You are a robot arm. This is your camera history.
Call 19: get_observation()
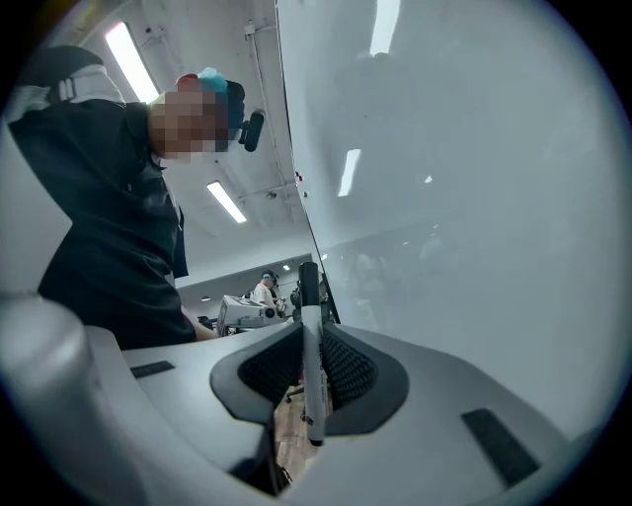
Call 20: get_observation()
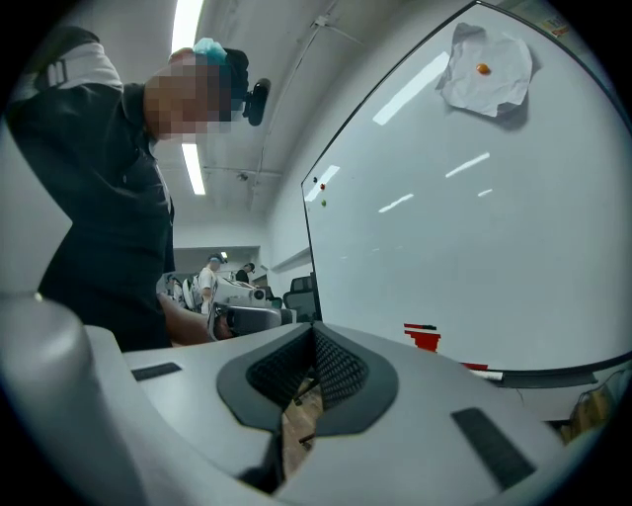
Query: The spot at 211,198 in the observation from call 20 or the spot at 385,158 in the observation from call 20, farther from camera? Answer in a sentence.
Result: It would be the spot at 211,198 in the observation from call 20.
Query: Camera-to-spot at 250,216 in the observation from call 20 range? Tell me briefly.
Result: It's about 11.3 ft away.
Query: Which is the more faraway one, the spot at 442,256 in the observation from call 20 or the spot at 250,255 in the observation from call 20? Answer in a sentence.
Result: The spot at 250,255 in the observation from call 20 is further away.
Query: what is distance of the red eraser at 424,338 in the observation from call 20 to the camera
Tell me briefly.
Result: It's about 1.0 ft away.
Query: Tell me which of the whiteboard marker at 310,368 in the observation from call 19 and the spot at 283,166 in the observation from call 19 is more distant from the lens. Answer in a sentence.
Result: The farther one is the spot at 283,166 in the observation from call 19.
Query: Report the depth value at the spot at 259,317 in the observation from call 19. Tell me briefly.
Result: 0.7 ft.
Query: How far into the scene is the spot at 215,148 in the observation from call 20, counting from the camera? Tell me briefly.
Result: Around 5.4 ft.
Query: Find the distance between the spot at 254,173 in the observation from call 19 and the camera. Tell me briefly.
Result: Looks like 7.0 ft.
